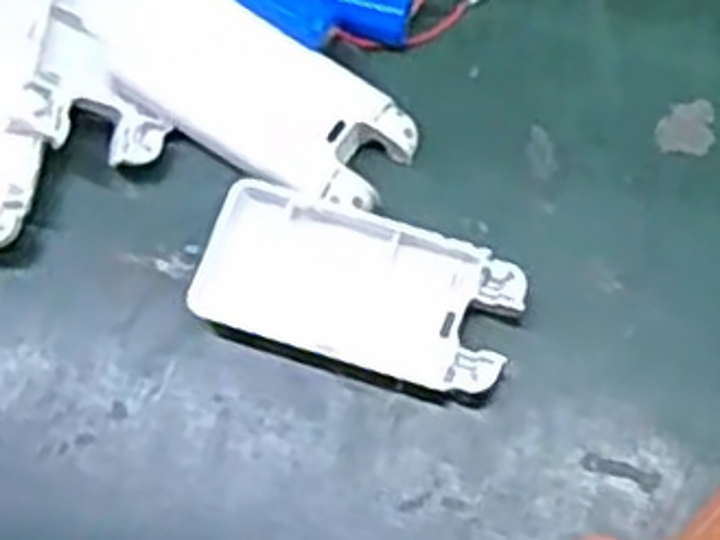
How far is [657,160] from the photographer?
41.0cm

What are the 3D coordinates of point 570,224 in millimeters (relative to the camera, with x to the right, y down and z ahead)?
(66, -14, 405)

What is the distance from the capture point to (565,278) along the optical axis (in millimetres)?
400

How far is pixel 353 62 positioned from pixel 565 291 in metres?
0.102

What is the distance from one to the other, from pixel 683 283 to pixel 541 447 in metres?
0.068

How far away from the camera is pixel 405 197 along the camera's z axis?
1.363 feet

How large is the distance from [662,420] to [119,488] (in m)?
0.163

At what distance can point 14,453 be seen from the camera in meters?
0.400

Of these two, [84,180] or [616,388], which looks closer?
[616,388]

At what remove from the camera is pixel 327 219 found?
1.325ft

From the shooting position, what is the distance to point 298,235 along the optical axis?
403mm

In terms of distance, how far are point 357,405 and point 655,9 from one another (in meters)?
0.163

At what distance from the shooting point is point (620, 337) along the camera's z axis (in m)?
0.392

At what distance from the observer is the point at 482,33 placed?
1.411 ft

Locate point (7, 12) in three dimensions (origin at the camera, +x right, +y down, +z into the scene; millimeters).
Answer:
(-114, -84, 452)

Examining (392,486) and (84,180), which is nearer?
(392,486)

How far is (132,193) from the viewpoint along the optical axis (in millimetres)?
426

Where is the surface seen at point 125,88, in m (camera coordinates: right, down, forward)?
(-0.072, -0.056, 0.424)

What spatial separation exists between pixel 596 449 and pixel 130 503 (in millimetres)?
139

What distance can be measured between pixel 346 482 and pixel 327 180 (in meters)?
0.092
